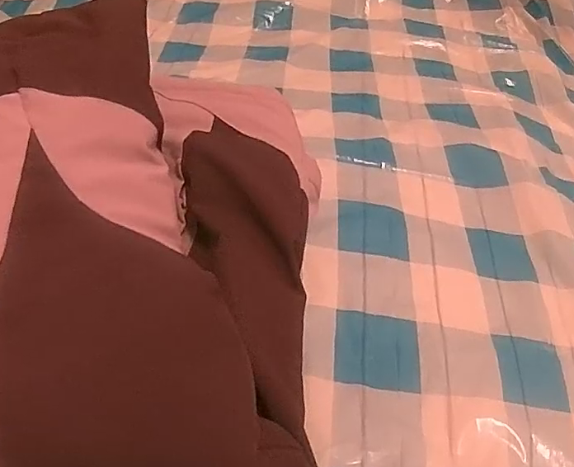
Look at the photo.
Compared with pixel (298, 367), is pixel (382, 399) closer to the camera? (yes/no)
No
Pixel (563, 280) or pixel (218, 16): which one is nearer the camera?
Pixel (563, 280)
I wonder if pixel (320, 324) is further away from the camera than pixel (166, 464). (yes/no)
Yes
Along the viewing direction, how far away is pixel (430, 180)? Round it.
18 in
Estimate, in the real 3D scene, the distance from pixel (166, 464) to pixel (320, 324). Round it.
8 in
